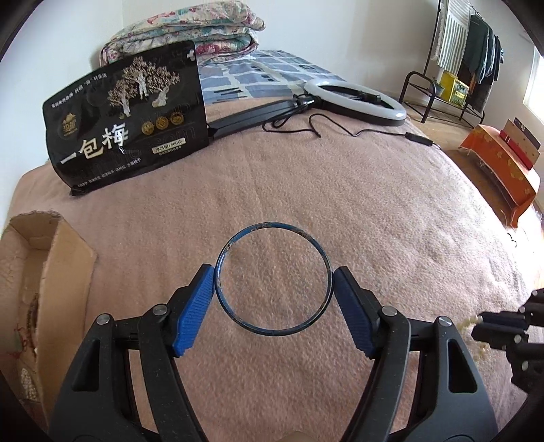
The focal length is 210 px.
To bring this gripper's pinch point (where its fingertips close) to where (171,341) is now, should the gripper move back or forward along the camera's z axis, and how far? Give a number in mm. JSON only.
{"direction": "back", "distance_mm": 71}

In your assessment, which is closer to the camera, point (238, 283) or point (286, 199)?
point (238, 283)

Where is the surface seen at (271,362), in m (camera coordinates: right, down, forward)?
(-0.001, 0.101, 0.117)

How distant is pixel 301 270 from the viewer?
16.4 centimetres

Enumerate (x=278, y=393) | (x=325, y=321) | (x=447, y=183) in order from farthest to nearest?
(x=447, y=183)
(x=325, y=321)
(x=278, y=393)

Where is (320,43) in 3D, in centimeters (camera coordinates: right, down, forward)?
(34.9, -125.8, 112.8)

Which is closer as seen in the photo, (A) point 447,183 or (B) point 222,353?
(B) point 222,353

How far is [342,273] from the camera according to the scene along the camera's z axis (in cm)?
10.7

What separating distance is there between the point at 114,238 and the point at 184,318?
0.536 ft

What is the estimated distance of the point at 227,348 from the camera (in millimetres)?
122

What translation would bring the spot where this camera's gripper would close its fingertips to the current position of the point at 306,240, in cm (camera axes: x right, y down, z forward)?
(2.9, -1.2, 5.1)

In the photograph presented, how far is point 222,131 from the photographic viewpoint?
27.4cm

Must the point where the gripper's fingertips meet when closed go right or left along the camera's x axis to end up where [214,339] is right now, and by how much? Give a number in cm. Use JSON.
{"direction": "left", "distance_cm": 4.1}

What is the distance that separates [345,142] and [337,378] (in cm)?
29.8

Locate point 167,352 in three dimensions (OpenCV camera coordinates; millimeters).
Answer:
(-36, 46, 53)

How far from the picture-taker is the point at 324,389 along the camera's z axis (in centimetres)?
10.4

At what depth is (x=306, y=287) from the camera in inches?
6.10

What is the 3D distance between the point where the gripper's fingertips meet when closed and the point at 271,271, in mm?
34

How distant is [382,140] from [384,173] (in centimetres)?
10.4

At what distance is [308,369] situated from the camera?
0.11 metres

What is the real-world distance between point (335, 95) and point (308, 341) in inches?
15.82

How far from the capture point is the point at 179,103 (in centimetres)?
21.4

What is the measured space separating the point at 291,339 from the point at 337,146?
10.12 inches

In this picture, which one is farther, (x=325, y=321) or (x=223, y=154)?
(x=223, y=154)

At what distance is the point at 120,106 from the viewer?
0.18 m

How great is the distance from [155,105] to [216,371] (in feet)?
0.92

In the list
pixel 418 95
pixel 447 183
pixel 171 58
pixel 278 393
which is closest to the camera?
pixel 278 393
